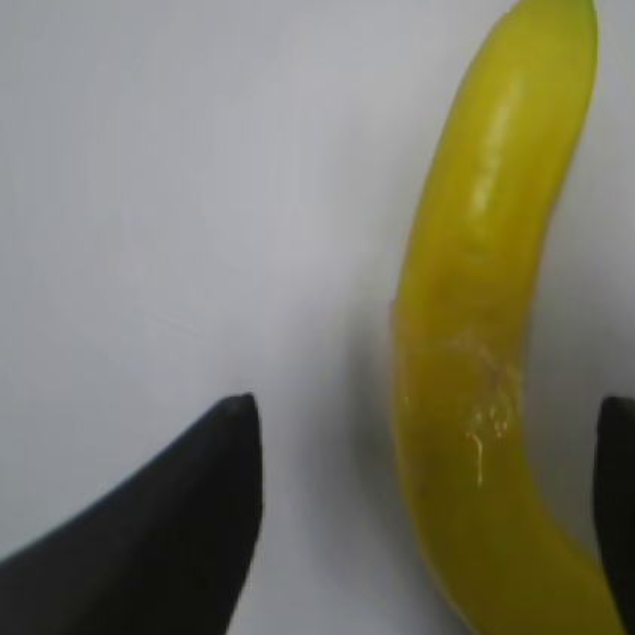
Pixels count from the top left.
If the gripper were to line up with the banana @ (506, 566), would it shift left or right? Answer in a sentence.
Horizontally, the banana @ (506, 566) is offset from the gripper to the right.
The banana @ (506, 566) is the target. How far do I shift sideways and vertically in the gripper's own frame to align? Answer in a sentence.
To line the gripper up with the banana @ (506, 566) in its own frame, it should move 1.8 cm to the right and 4.4 cm down.
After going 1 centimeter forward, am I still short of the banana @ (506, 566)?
Yes.
